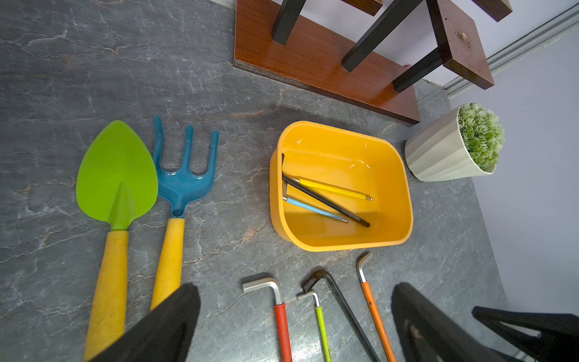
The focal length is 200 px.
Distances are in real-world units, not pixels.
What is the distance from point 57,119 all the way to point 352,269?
422 mm

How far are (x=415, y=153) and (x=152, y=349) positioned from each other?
502 millimetres

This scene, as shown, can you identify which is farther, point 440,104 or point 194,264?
point 440,104

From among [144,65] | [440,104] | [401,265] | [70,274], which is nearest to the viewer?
[70,274]

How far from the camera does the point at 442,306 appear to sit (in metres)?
0.414

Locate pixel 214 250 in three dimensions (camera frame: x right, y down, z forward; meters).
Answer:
(-0.097, 0.084, 0.253)

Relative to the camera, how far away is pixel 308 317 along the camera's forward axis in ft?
0.936

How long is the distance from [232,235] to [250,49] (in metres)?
0.274

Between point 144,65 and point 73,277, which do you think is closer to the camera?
point 73,277

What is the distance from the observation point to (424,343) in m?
0.075

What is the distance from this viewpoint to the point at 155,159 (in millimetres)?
244

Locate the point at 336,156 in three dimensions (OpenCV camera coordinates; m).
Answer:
(0.081, -0.038, 0.371)

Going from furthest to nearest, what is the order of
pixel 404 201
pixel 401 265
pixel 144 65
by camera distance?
pixel 401 265 → pixel 404 201 → pixel 144 65

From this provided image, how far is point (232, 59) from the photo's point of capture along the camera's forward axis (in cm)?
32.8

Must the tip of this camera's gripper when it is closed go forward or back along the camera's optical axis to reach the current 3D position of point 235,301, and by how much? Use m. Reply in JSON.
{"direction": "forward", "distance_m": 0.155}

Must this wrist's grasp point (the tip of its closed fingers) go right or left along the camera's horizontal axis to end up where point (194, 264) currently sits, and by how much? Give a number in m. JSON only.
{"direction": "left", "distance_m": 0.115}

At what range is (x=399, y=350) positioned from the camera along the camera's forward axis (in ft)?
1.112

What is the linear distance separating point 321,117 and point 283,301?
293 mm

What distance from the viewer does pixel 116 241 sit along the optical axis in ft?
0.658

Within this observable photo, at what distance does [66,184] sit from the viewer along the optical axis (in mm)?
207

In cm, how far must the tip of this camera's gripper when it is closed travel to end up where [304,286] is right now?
21.3

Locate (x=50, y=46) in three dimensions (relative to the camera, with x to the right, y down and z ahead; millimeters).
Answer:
(-271, -139, 228)

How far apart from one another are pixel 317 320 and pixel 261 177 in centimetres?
20.6

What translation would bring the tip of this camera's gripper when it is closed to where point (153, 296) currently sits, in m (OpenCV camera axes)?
(-0.137, 0.059, 0.106)

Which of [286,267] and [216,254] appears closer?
[216,254]

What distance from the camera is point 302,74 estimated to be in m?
0.369
